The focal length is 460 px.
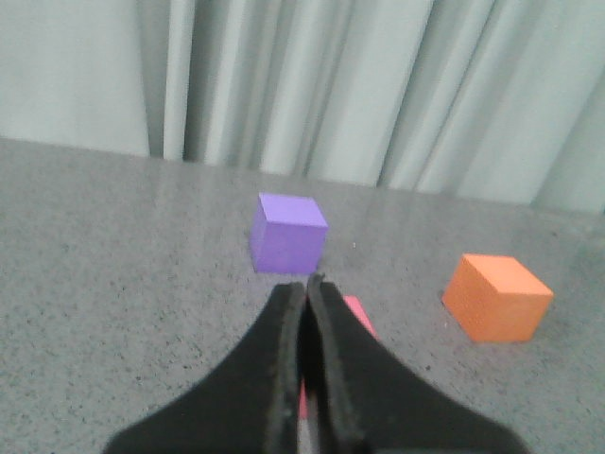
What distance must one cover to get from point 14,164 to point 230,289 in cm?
31.8

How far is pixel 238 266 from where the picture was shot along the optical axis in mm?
451

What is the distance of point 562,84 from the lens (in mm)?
738

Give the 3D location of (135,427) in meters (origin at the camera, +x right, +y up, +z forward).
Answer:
(-0.022, -0.028, 0.060)

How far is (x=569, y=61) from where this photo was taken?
2.365ft

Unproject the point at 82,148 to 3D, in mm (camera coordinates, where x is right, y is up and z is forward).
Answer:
(-293, 77, 620)

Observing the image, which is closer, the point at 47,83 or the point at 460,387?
the point at 460,387

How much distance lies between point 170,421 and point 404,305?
415 millimetres

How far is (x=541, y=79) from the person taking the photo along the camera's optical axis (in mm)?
726

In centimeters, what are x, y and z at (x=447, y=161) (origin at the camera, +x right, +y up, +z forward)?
(23.5, 7.3, 75.7)

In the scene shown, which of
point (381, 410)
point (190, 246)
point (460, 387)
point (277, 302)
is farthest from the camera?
point (190, 246)

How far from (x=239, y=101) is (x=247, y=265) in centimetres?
28.4

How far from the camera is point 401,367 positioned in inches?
3.07

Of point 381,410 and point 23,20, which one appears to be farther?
point 23,20

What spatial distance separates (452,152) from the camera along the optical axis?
75.2 cm

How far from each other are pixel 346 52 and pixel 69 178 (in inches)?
15.56

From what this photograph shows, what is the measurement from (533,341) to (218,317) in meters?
0.300

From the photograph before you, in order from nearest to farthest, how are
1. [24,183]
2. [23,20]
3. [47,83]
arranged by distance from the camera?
[24,183] < [23,20] < [47,83]

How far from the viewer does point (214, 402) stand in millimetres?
67

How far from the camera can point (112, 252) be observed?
43.0cm

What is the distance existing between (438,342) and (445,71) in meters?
0.418

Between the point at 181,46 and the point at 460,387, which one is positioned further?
the point at 181,46

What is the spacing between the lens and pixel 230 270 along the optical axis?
1.455 feet
